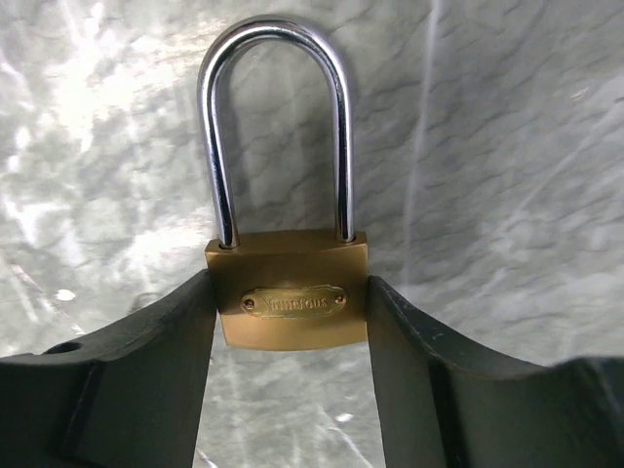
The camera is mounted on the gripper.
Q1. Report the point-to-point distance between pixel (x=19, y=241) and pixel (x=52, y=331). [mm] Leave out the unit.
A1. 47

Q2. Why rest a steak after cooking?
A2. Resting a steak helps it keep its juices when it is cut.

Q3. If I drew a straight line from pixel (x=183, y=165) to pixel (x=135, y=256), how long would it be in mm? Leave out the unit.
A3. 45

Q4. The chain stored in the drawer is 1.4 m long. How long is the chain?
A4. The chain is 1.4 m long.

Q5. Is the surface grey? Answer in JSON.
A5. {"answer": "yes"}

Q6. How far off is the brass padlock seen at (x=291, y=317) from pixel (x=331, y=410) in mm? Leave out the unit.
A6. 80

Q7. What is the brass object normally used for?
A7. It is a padlock, normally used to lock things such as gates or lockers.

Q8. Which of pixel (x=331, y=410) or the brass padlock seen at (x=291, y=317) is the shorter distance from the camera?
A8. brass padlock seen at (x=291, y=317)

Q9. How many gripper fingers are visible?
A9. Two gripper fingers are visible.

